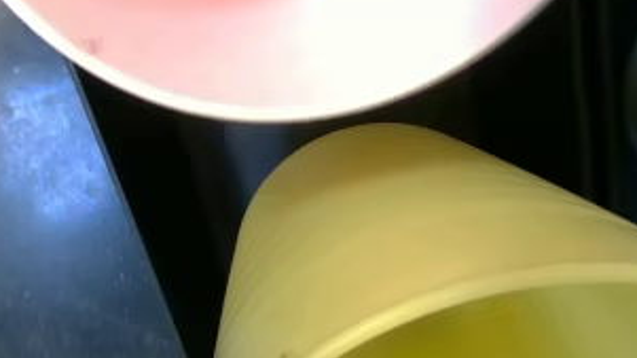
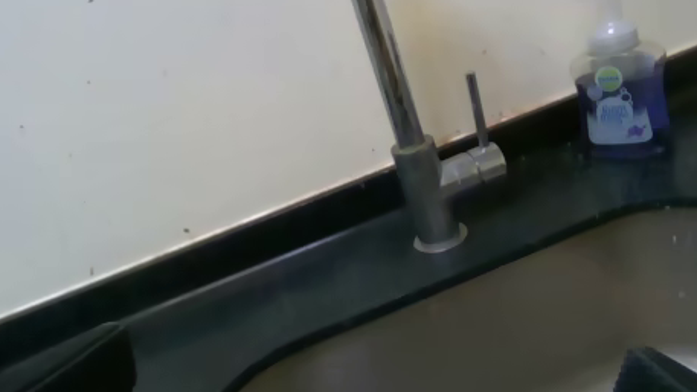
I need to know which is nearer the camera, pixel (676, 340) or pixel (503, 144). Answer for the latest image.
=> pixel (676, 340)
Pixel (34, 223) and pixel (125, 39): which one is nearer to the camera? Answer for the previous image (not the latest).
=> pixel (125, 39)
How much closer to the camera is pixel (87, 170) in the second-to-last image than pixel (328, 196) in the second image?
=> 13.5 inches
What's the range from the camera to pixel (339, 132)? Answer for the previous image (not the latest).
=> around 6.8 inches
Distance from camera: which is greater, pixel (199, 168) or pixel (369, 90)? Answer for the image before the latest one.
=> pixel (199, 168)
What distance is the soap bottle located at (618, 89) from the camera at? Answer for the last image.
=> around 17.6 inches
